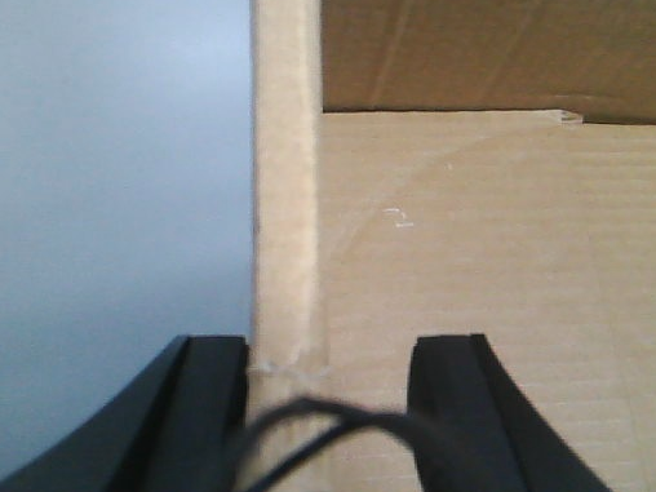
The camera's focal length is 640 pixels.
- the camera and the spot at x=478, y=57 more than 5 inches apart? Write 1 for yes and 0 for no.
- 1
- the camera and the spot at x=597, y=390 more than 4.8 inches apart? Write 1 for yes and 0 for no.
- 1
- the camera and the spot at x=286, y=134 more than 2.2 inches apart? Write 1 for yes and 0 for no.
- 1
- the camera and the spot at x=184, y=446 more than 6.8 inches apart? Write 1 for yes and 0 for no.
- 0
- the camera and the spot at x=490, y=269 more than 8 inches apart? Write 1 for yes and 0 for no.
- 1
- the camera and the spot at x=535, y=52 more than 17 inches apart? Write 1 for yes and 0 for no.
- 0
